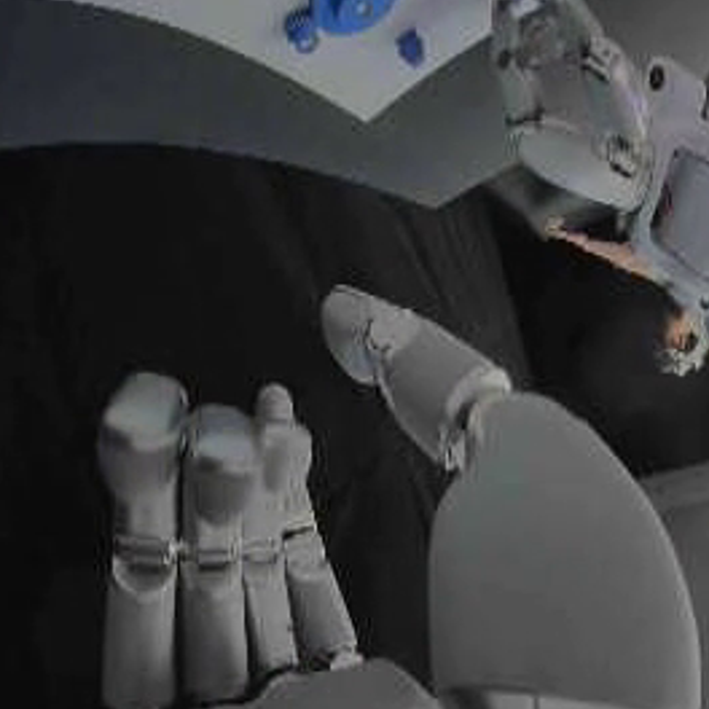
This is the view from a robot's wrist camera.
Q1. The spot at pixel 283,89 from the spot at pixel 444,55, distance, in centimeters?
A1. 15.5 centimeters

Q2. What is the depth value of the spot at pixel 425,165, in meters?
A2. 0.577 meters

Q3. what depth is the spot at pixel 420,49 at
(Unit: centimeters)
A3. 27.0 centimeters

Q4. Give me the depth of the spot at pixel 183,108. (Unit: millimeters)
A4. 253 millimeters

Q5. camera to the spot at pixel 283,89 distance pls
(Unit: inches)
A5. 11.4 inches

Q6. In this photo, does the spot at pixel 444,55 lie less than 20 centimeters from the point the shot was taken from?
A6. no

